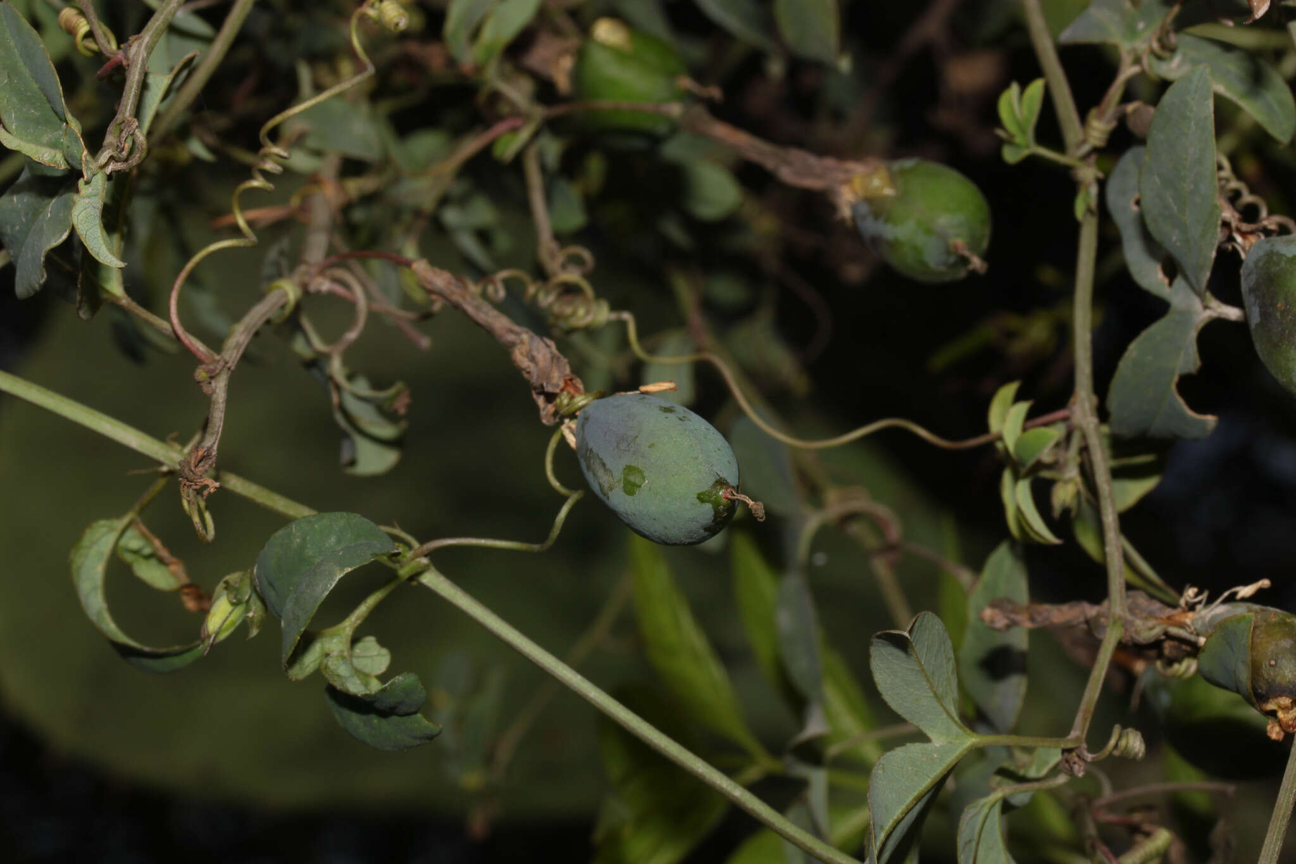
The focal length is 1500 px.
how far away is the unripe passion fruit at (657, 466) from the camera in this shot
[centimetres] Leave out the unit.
27.7
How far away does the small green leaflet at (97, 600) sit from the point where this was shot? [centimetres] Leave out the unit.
32.5
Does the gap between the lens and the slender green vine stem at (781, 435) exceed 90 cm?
No
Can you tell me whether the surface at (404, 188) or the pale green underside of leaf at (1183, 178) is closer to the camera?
pale green underside of leaf at (1183, 178)
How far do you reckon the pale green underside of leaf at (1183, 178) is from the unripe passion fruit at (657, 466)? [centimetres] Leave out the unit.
12.5
